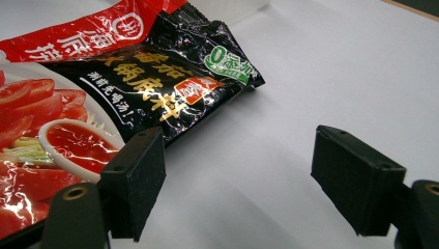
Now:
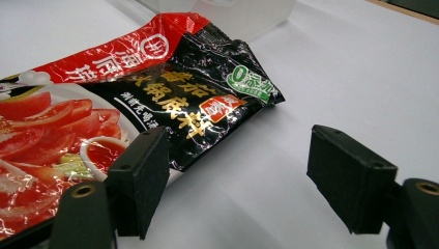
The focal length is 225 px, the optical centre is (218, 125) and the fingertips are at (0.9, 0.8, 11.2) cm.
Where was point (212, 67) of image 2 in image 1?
[189, 48]
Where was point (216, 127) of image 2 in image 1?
[192, 109]
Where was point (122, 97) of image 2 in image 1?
[89, 77]
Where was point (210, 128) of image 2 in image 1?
[186, 110]
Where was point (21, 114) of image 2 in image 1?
out of view
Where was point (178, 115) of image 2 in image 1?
[151, 96]
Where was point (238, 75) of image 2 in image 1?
[216, 56]
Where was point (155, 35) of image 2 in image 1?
[129, 15]
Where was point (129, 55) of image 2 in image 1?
[100, 35]
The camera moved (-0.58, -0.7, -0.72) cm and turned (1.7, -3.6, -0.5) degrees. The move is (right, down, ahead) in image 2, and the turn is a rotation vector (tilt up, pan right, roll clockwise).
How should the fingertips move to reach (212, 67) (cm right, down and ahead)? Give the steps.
In image 1: (189, 48)
Lens distortion: small
With the camera's turn undone = (189, 48) rotated by (-1.7, 3.6, 0.5) degrees = (204, 56)
Disparity in y = 56 - 67 = -11 px
Pixels from centre = 56 - 125 = -69 px
Depth = (focal length × move down - pixels from centre × move ahead) / disparity = (225 × (-0.7) - (-69) × (-0.72)) / (-11) = (-157.5 - 49.68) / (-11) = -207.18 / (-11) = 18.8 cm
Right of the camera = (x - centre x) × depth / focal length = (212 - 218) × 18.8 / 225 = -0.5 cm
Down from the camera = (y - centre y) × depth / focal length = (67 - 125) × 18.8 / 225 = -4.8 cm
Offset = (right, down, depth) - fingertips = (-0.5, -4.8, 18.8) - (0.9, 0.8, 11.2) = (-1.4, -5.6, 7.6) cm
Would closing now pinch that exact spot? no
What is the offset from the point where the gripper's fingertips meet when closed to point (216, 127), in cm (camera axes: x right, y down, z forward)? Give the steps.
In image 1: (192, 109)
Lens distortion: small
With the camera's turn undone = (192, 109) rotated by (-1.7, 3.6, 0.5) degrees = (206, 116)
Disparity in y = 116 - 127 = -11 px
Pixels from centre = 116 - 125 = -9 px
Depth = (focal length × move down - pixels from centre × move ahead) / disparity = (225 × (-0.7) - (-9) × (-0.72)) / (-11) = (-157.5 - 6.48) / (-11) = -163.98 / (-11) = 14.9 cm
Right of the camera = (x - centre x) × depth / focal length = (216 - 218) × 14.9 / 225 = -0.1 cm
Down from the camera = (y - centre y) × depth / focal length = (127 - 125) × 14.9 / 225 = 0.1 cm
Offset = (right, down, depth) - fingertips = (-0.1, 0.1, 14.9) - (0.9, 0.8, 11.2) = (-1.0, -0.7, 3.7) cm
Would closing now pinch that exact spot? no
